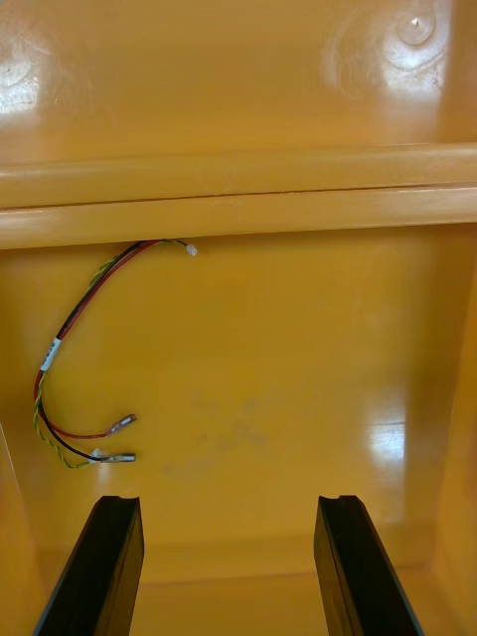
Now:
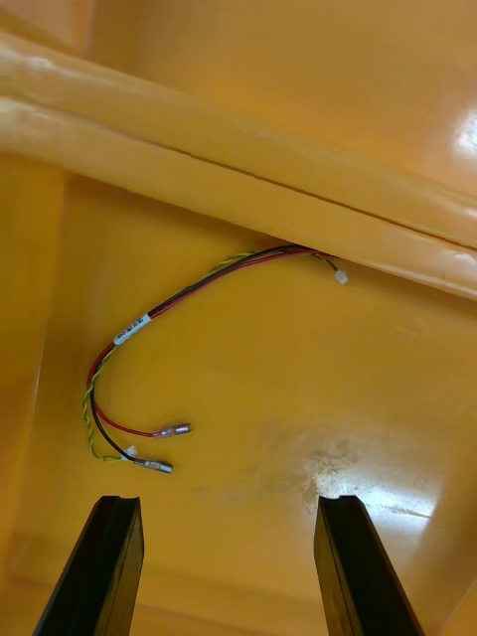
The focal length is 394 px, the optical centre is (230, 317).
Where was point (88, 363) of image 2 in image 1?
[30, 392]
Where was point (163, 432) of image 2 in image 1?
[113, 429]
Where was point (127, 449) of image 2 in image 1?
[92, 453]
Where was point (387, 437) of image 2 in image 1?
[302, 369]
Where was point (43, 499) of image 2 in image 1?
[45, 518]
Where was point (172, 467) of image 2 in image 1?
[134, 455]
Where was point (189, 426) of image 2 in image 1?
[132, 417]
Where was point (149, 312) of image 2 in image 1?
[57, 335]
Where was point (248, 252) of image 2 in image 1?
[113, 258]
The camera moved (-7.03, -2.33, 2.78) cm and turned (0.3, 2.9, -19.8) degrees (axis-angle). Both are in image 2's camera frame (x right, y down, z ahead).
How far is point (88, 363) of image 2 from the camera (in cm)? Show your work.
Match in image 1: (30, 392)
Lens distortion: small
Without the rotation = (30, 392) rotated by (-0.3, -2.9, 19.8) degrees = (-10, 318)
Parallax in x = -10 - 88 = -98 px
Pixels from centre = -10 - 230 = -240 px
Depth = (focal length * move right - pixels from centre * move ahead) / parallax = (394 * (-7.03) - (-240) * 2.78) / (-98) = (-2769.82 - (-667.2)) / (-98) = -2102.62 / (-98) = 21.5 cm
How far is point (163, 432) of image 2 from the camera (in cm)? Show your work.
Match in image 1: (113, 429)
Lens distortion: small
Without the rotation = (113, 429) rotated by (-0.3, -2.9, 19.8) degrees = (59, 383)
Parallax in x = 59 - 163 = -104 px
Pixels from centre = 59 - 230 = -171 px
Depth = (focal length * move right - pixels from centre * move ahead) / parallax = (394 * (-7.03) - (-171) * 2.78) / (-104) = (-2769.82 - (-475.38)) / (-104) = -2294.44 / (-104) = 22.1 cm
